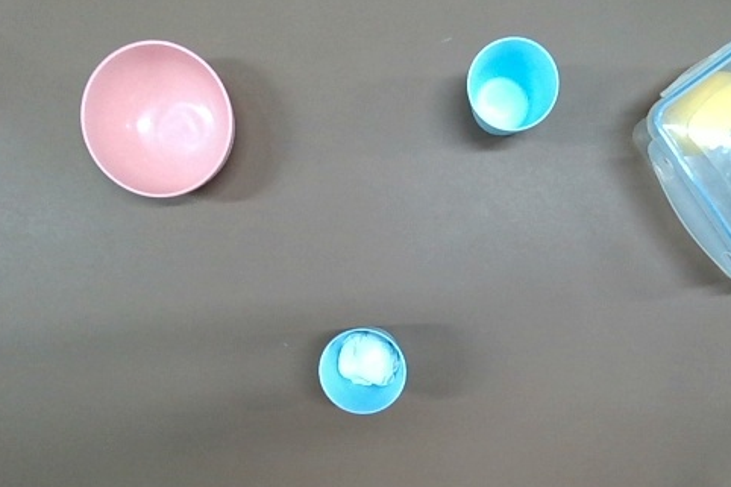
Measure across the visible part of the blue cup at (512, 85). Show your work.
Real span ≈ 8.4 cm
Opposite edges: (497, 40), (527, 128)
Span in pixels = √((527 - 497)² + (128 - 40)²) = 93 px
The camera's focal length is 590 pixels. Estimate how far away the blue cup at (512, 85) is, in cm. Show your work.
Depth = focal length · real span / span in pixels = 590 · 8.4 / 93 = 53.3 cm
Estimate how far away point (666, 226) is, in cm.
57.9
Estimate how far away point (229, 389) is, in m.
0.598
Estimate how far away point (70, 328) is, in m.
0.589
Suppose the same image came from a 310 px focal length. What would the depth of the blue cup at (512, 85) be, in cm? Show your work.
Depth = focal length · real span / span in pixels = 310 · 8.4 / 93 = 28.0 cm
